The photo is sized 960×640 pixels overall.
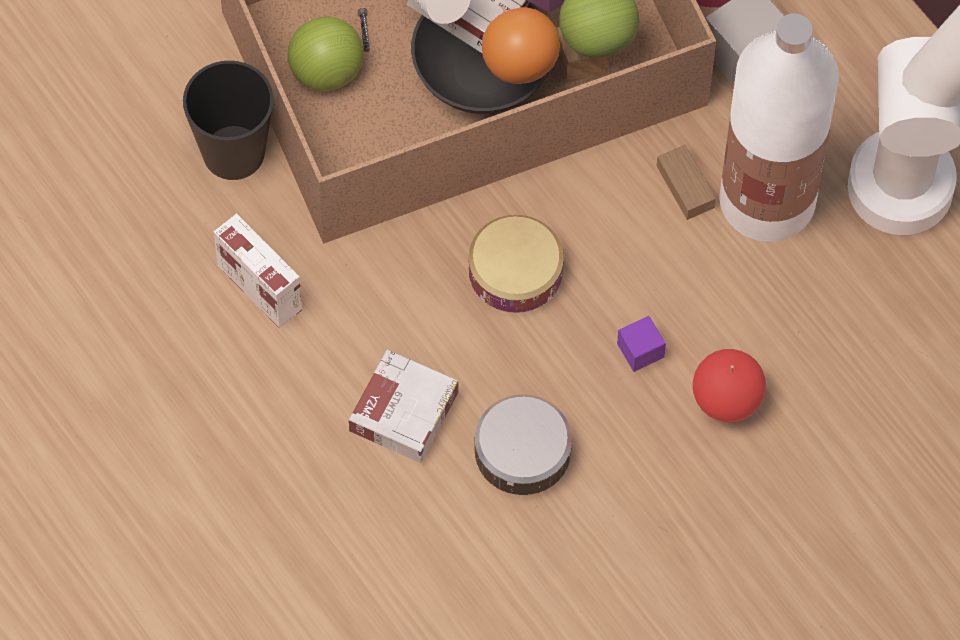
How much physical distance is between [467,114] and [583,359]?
26.7cm

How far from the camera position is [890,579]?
11.271 ft

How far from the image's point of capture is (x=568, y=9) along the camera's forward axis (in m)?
3.541

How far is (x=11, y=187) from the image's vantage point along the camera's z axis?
359.4 centimetres

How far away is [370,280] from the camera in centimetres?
355.6

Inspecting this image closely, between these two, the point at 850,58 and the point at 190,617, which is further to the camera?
the point at 850,58

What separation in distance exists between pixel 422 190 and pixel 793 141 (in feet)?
1.177

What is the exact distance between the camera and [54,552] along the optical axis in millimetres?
3441

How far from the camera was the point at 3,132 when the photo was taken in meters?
3.618

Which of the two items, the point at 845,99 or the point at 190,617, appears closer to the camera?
the point at 190,617

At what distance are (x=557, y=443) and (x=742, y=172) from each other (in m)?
0.290

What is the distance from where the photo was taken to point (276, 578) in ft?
11.260

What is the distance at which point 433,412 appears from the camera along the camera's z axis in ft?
11.390

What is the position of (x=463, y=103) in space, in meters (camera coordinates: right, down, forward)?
(-0.015, -0.198, 3.618)

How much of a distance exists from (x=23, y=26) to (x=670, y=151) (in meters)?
0.613

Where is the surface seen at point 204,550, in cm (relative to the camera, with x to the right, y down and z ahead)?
(-24.0, 20.1, 344.3)
